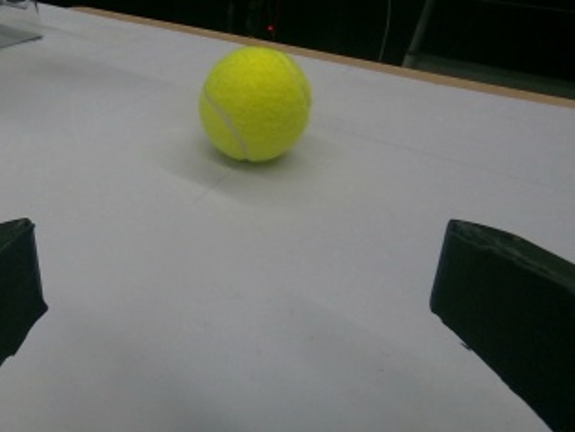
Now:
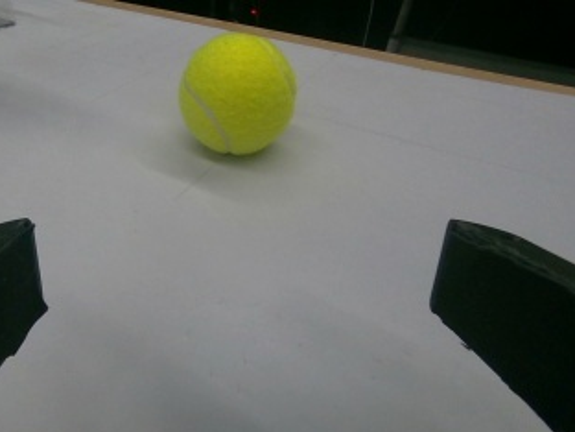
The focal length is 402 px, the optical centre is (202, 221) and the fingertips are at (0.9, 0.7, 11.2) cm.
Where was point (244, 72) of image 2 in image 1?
[261, 83]
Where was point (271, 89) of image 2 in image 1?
[287, 99]
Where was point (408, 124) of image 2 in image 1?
[420, 135]
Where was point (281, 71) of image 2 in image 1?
[297, 82]
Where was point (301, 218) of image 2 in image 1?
[314, 222]
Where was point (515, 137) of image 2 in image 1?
[523, 148]
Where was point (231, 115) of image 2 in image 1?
[248, 123]
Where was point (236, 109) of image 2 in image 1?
[254, 117]
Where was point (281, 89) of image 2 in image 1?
[296, 99]
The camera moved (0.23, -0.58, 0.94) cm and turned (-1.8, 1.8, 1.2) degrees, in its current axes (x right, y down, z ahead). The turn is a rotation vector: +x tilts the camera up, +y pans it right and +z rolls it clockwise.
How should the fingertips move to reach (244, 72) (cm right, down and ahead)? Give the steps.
Match in image 1: (261, 83)
Lens distortion: small
Without the rotation = (261, 83) rotated by (1.8, -1.8, -1.2) degrees = (246, 68)
Parallax in y = 68 - 72 = -4 px, too small to triangulate
Depth: about 19.7 cm
Right of the camera = (x - centre x) * depth / focal length = (244 - 202) * 19.7 / 402 = 2.1 cm
Down from the camera = (y - centre y) * depth / focal length = (72 - 221) * 19.7 / 402 = -7.3 cm
From the fingertips = (right, down, depth) - fingertips = (2.1, -7.3, 19.7) - (0.9, 0.7, 11.2) = (1.2, -8.0, 8.5) cm
Is that point where the fingertips would close? no
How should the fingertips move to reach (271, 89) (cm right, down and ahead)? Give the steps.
Match in image 1: (287, 99)
Lens distortion: small
Without the rotation = (287, 99) rotated by (1.8, -1.8, -1.2) degrees = (272, 84)
Parallax in y = 84 - 89 = -5 px, too small to triangulate
Depth: about 20.2 cm
Right of the camera = (x - centre x) * depth / focal length = (271 - 202) * 20.2 / 402 = 3.5 cm
Down from the camera = (y - centre y) * depth / focal length = (89 - 221) * 20.2 / 402 = -6.6 cm
From the fingertips = (right, down, depth) - fingertips = (3.5, -6.6, 20.2) - (0.9, 0.7, 11.2) = (2.6, -7.3, 9.0) cm
Is that point where the fingertips would close? no
